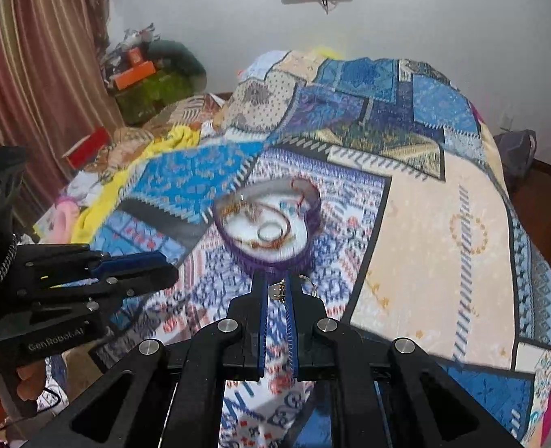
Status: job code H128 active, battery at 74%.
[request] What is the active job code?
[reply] The active job code is H128.
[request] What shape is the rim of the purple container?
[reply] The rim is round.
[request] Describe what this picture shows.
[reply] A black gripper reaches over a bed with a patchwork cover, where a purple container with small items in it sits, and a pile of assorted things is in the background.
[request] Where along the depth axis is the blue patchwork bedspread at pixel 421,231, counting from the camera, in inches? Use a full sentence.
[reply] The camera is separated from the blue patchwork bedspread at pixel 421,231 by 8.8 in.
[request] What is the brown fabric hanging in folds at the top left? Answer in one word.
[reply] Curtain
